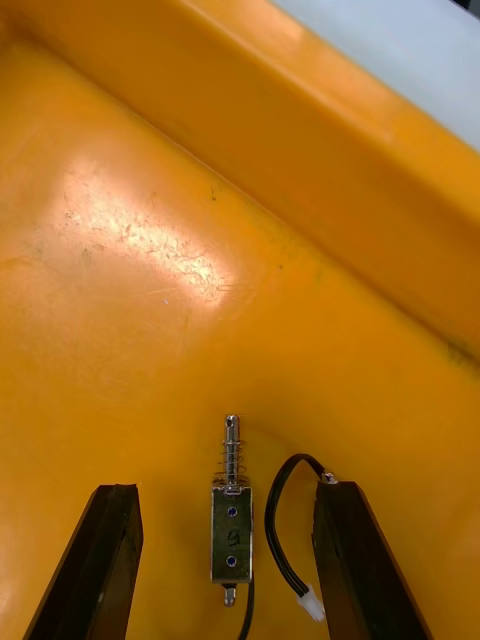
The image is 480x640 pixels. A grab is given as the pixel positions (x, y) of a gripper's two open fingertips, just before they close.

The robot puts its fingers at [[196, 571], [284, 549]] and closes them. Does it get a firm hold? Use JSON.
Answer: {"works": false, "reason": "blocked"}

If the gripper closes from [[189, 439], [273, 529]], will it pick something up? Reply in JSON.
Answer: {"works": false, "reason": "slips"}

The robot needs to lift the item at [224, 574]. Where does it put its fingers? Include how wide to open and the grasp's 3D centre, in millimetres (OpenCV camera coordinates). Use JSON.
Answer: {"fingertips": [[180, 491], [280, 489]], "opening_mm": 36, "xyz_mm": [0, 66, 142]}

